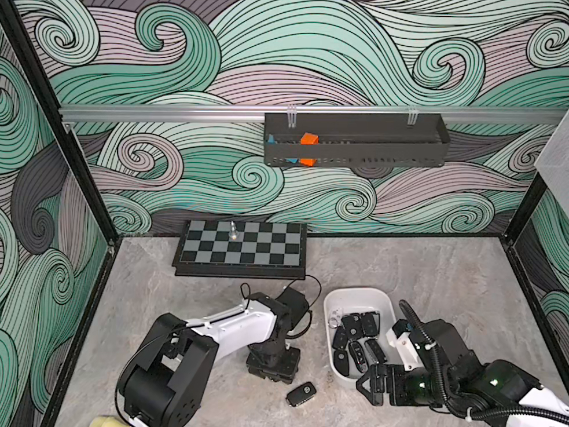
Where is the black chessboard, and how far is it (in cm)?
(206, 248), 116.8 cm
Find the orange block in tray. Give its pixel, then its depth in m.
(307, 138), 0.880 m
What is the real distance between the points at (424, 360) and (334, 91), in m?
0.640
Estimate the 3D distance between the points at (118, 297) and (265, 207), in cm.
46.4
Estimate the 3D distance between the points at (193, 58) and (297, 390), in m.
0.745
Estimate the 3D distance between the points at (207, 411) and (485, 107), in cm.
93.2
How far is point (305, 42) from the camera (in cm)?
86.6
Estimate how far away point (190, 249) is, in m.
1.148
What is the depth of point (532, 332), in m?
1.030
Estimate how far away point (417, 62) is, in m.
0.903
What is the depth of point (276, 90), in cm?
94.8
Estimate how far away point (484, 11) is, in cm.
83.0
